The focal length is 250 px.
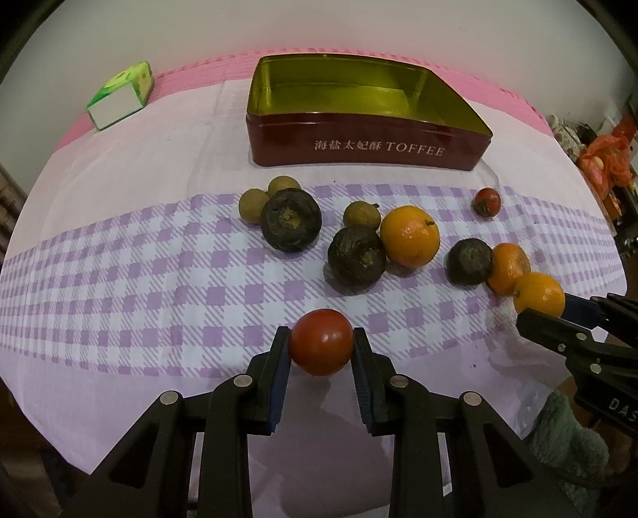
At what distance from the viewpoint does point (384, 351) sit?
0.458 feet

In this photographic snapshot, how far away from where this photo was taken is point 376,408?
0.218 feet

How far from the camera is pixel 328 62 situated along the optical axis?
0.25 meters

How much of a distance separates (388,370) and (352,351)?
2.5 centimetres

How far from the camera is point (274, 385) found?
0.08 meters

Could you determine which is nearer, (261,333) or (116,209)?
(261,333)

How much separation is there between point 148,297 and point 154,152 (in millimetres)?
173

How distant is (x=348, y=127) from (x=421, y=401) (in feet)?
0.60

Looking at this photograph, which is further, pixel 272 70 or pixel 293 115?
pixel 272 70

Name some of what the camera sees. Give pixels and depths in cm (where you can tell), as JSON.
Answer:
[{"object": "counter", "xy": [117, 166]}, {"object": "open red toffee tin", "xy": [367, 146], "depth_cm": 19.0}, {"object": "held tomato", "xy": [320, 342], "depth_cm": 10.0}]

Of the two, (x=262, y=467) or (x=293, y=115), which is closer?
(x=262, y=467)

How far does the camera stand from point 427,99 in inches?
10.96

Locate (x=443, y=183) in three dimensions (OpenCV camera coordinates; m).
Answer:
(0.118, -0.073, 0.207)

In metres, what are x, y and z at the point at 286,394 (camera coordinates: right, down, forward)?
(-0.018, 0.077, 0.125)

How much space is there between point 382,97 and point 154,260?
32.7 cm

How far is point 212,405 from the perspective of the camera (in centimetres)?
6.1

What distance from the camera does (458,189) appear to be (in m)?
0.20

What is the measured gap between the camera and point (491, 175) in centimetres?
21.5
